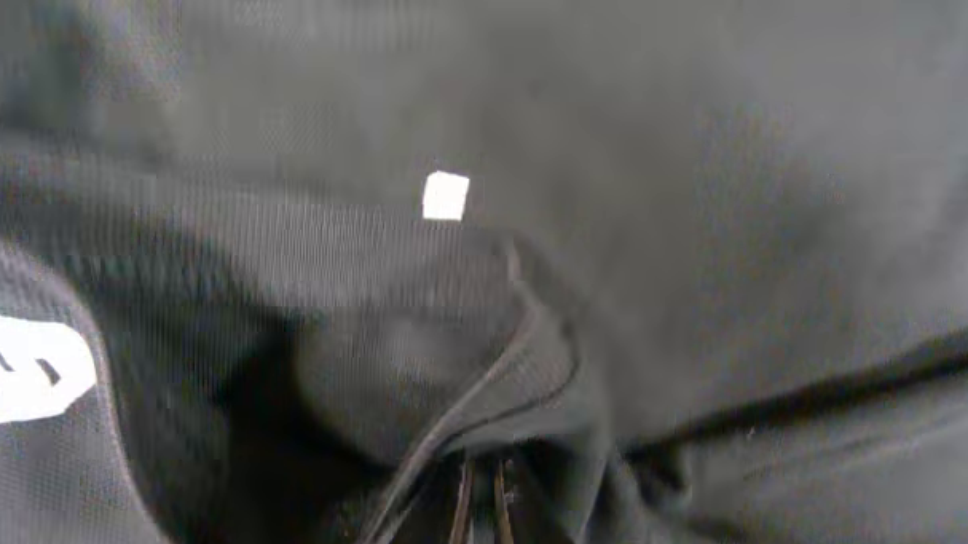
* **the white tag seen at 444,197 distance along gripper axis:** 40 mm
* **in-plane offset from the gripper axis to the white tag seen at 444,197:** 9 mm to the left, 40 mm up
